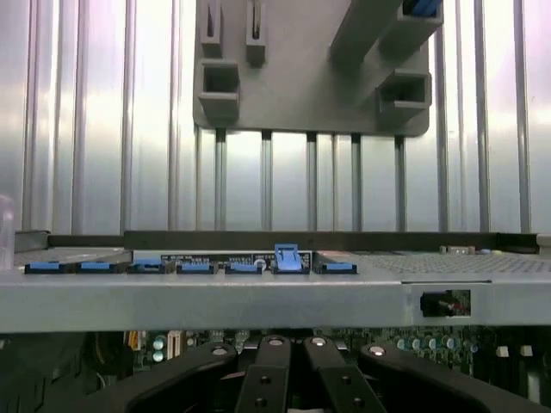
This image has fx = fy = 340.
The depth of the surface at (169, 169) is 29cm.
Of the two, the surface at (392, 243) and the surface at (498, 315), the one nearest the camera is the surface at (498, 315).
The depth at the surface at (360, 223) is 30cm.
